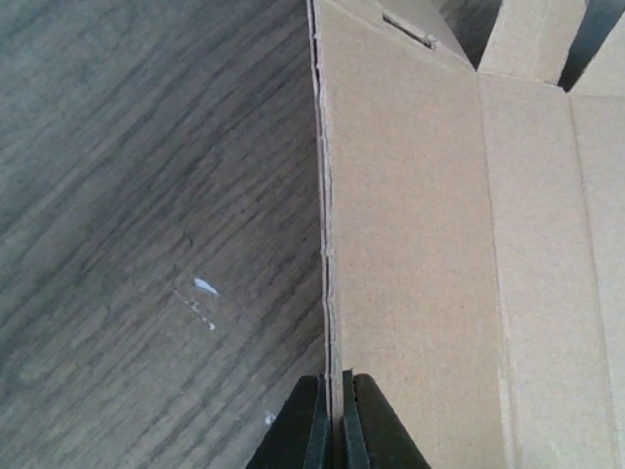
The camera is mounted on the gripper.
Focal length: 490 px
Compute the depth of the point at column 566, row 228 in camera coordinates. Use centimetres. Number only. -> 20.7
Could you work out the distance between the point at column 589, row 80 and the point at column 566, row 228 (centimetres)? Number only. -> 6.9
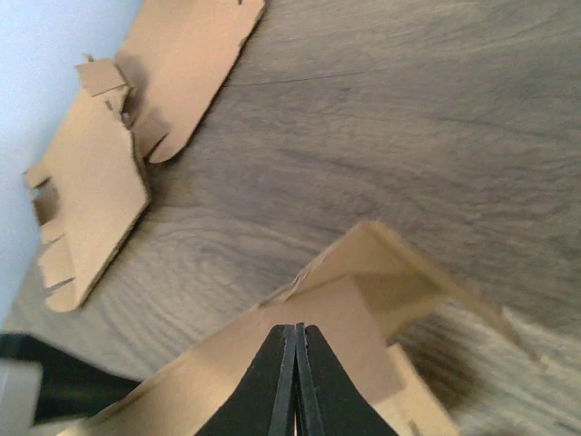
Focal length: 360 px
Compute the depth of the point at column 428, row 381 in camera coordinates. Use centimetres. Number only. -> 18.7
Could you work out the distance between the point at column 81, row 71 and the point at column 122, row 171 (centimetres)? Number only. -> 17.8
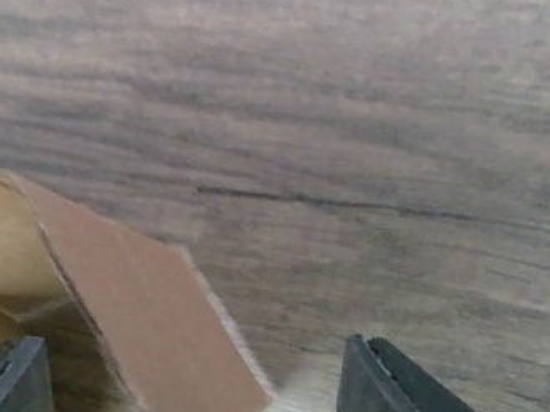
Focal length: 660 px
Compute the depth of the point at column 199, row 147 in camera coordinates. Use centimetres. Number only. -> 19.6
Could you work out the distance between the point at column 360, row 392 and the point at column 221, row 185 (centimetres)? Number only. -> 11.0
